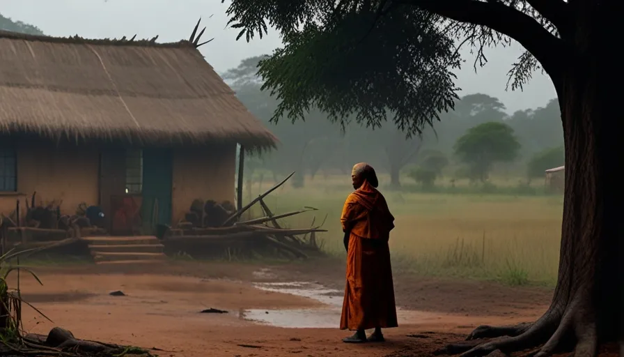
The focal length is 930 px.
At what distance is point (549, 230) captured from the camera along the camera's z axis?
1132 inches

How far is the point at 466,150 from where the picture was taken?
48.4 m

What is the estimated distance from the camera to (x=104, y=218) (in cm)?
1983

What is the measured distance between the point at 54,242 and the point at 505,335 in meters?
11.5

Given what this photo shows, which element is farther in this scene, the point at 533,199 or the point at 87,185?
the point at 533,199

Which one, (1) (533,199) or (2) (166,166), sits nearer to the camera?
(2) (166,166)

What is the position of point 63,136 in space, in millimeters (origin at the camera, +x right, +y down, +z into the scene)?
(-5121, -869, 19281)

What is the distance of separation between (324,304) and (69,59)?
11.1 meters

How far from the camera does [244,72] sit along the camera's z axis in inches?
3147

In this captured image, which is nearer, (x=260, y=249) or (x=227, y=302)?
(x=227, y=302)

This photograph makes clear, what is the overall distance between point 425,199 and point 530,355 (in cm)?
3963

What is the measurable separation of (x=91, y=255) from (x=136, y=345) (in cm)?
995

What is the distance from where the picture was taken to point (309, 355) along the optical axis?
8000mm

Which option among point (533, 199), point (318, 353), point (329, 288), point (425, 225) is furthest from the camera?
point (533, 199)

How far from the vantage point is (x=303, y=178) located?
68.1 metres

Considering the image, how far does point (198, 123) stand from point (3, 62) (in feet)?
14.6

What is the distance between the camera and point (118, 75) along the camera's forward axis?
21562 mm

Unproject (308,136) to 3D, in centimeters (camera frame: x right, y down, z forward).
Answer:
(-22, -290, 6431)

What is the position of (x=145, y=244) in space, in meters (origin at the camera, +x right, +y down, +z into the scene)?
(-3.31, 1.31, 18.56)

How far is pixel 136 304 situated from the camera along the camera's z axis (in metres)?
12.4

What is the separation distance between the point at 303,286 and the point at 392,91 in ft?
13.1

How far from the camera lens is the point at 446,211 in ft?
127

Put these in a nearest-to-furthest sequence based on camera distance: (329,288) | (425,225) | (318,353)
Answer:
(318,353) → (329,288) → (425,225)
